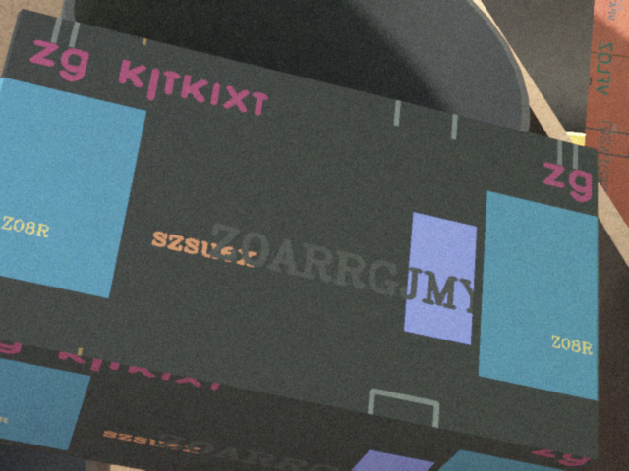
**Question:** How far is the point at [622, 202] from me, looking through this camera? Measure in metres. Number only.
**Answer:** 0.609

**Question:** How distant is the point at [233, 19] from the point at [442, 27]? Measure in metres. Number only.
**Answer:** 0.090

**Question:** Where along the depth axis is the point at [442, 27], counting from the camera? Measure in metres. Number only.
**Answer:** 0.542

